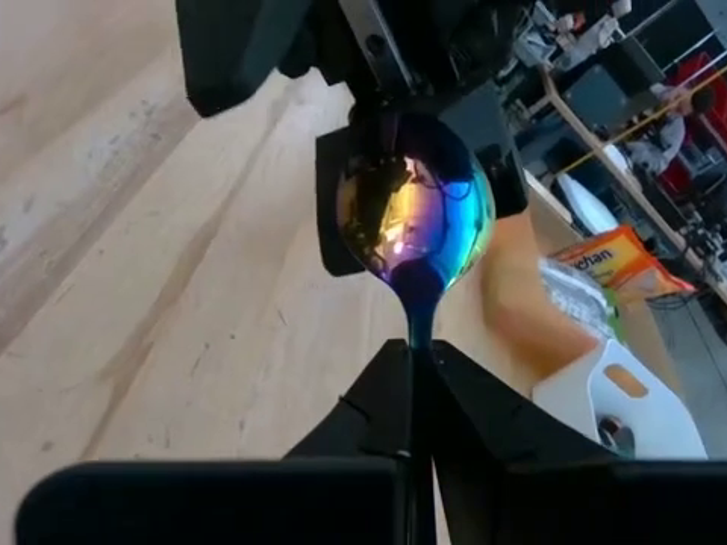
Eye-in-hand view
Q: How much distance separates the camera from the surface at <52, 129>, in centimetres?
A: ~25.4 cm.
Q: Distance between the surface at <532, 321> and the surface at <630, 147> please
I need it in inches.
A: ~99.9 in.
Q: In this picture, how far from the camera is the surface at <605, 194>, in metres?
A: ~2.600 m.
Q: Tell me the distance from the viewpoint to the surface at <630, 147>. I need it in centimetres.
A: ~252.9 cm.
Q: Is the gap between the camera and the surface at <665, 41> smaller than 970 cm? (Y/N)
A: Y.
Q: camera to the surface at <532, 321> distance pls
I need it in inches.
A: ~16.9 in.
